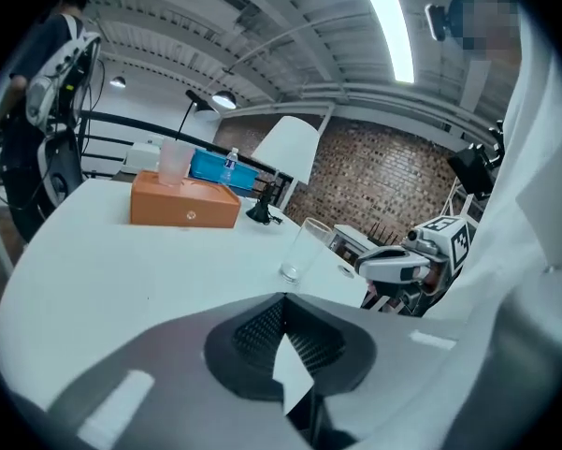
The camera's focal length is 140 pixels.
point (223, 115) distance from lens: 4.51 metres
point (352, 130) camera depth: 1.91 metres
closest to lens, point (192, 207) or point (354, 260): point (192, 207)
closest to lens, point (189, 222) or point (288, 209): point (189, 222)
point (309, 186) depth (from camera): 2.38 metres
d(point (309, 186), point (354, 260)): 1.40 metres
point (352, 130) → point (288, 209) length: 1.78 metres
